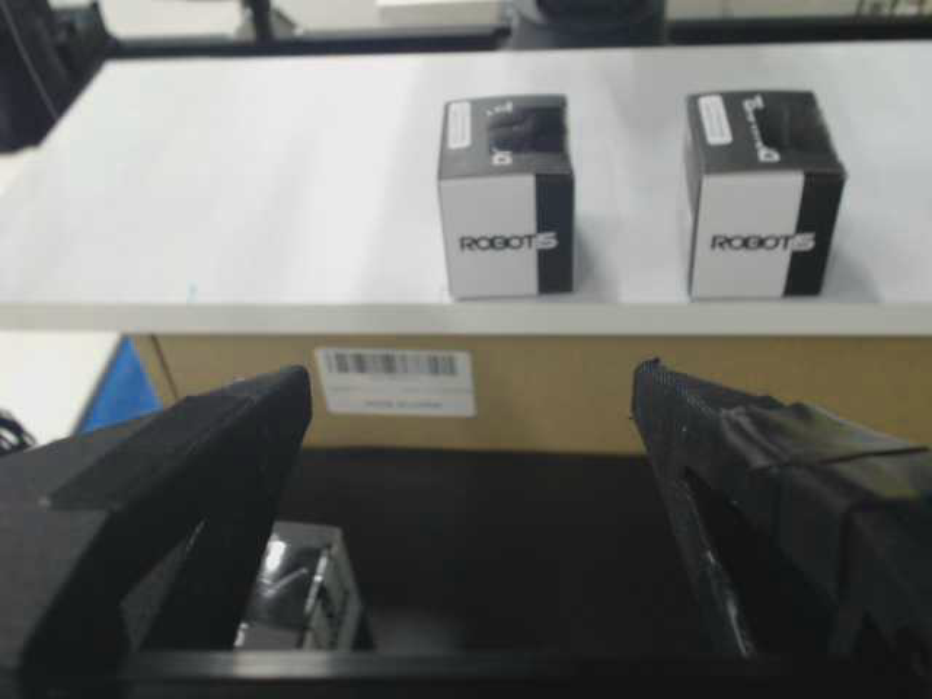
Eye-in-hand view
- Report the longest visible dimension of the barcode label. (Unit: centimetres)
- 7.1 cm.
